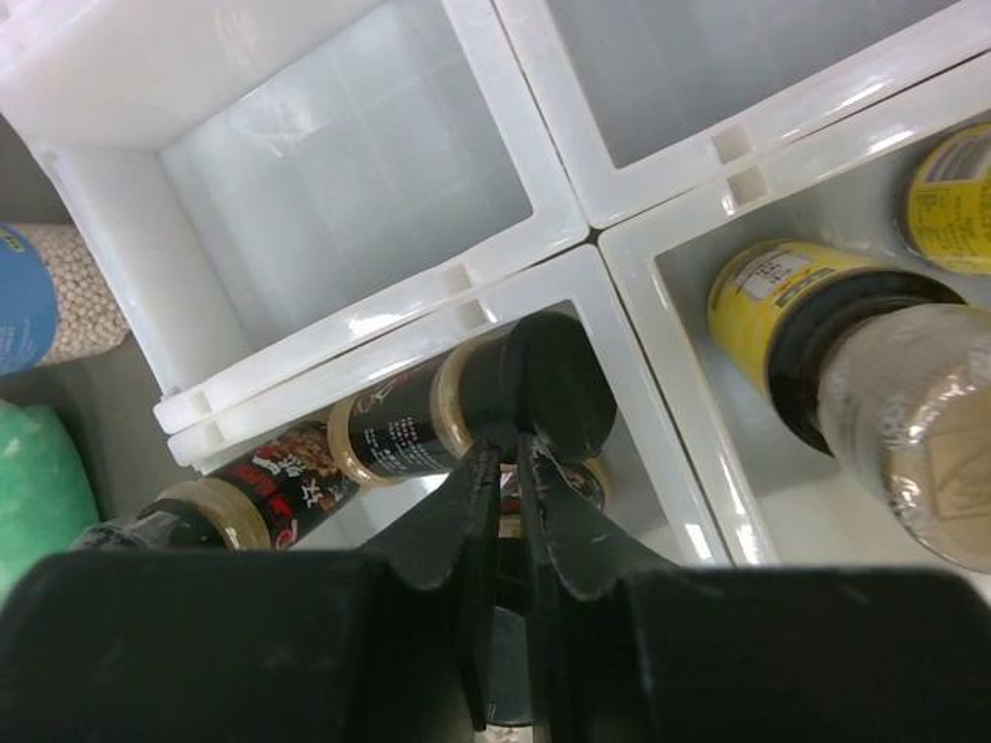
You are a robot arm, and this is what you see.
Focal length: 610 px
How far is the fingertip position from the green-white cloth located at column 47, row 496 in inches?
9.1 in
